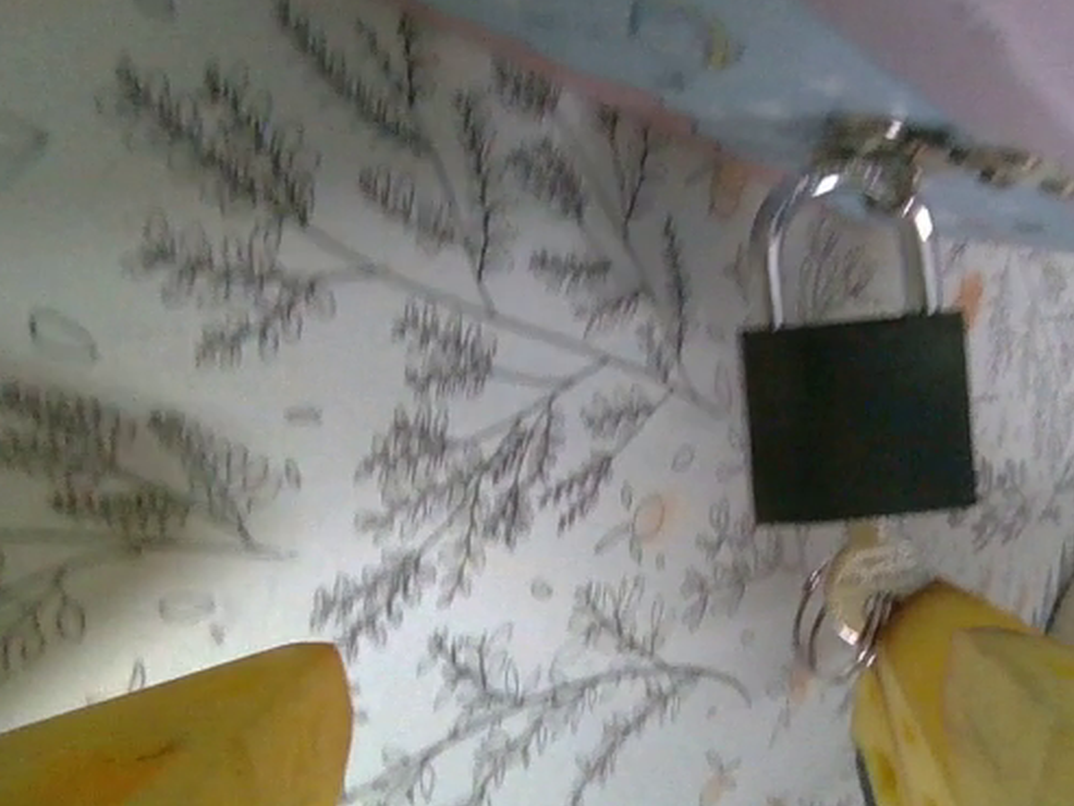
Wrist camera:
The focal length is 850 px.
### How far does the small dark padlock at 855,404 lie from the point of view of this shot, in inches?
~4.5 inches.

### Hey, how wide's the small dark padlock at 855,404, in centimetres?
~2.9 centimetres.

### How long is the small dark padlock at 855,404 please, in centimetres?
~4.9 centimetres.

